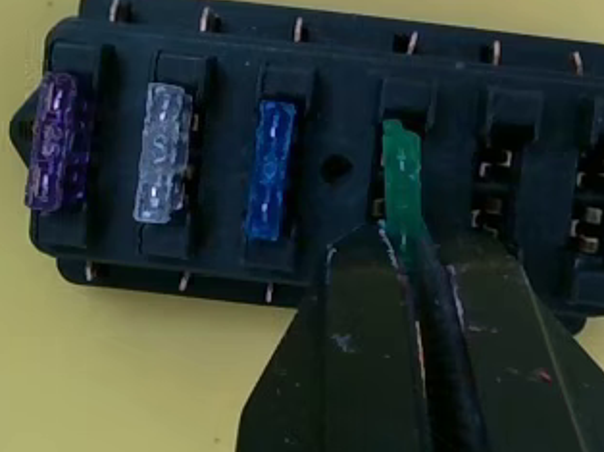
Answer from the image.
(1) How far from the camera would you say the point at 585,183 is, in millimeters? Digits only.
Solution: 115
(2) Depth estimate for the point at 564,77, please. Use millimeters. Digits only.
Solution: 113
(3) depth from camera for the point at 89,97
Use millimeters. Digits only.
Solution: 110
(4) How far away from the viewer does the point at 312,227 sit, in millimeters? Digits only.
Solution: 115
